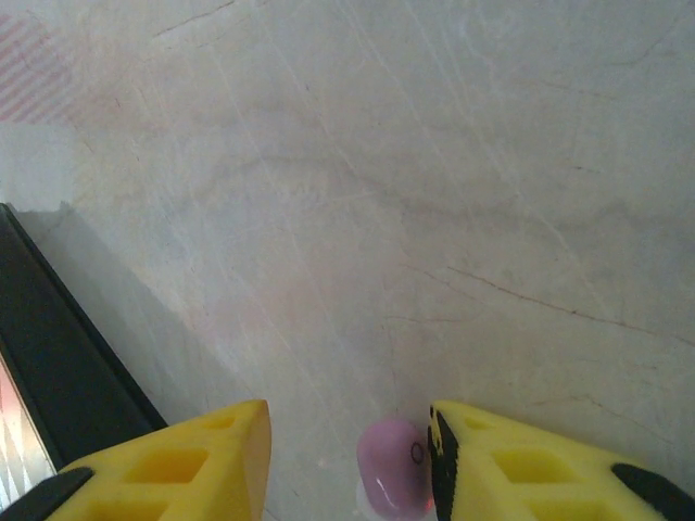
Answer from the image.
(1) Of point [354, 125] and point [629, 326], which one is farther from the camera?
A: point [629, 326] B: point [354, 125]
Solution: B
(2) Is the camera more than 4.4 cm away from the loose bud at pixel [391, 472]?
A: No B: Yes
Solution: B
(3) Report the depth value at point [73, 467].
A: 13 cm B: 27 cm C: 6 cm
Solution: C
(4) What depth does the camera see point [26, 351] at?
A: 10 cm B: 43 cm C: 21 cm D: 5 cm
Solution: C
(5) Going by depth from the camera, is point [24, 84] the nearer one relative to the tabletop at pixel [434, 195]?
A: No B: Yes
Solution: A
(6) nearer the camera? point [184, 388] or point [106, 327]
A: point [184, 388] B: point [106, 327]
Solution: A
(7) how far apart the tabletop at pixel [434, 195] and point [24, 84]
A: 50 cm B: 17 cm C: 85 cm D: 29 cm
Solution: D
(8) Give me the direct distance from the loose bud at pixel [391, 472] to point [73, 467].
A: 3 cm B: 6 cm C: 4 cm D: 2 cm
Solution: B
